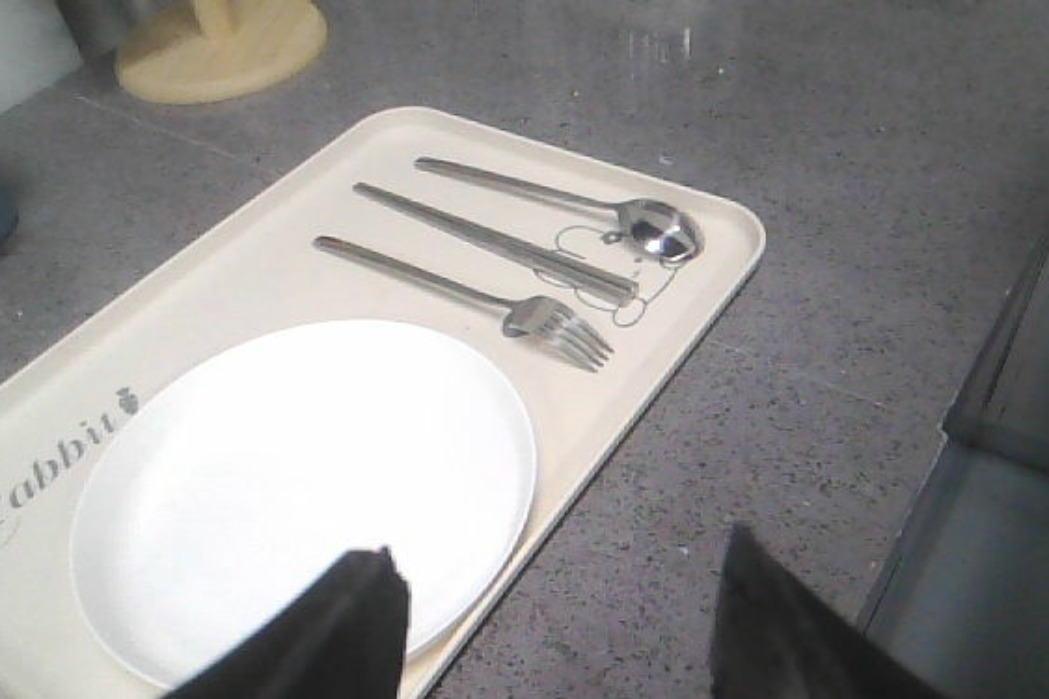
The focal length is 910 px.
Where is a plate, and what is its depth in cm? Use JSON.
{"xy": [317, 442], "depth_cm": 39.9}
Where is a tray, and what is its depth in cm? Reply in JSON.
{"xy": [250, 278], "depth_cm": 48.4}
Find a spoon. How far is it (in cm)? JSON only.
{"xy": [656, 228], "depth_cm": 47.5}
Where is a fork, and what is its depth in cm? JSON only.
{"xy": [544, 317], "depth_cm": 43.6}
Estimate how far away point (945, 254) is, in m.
0.452
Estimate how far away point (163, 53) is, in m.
0.643
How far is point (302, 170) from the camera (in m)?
0.529
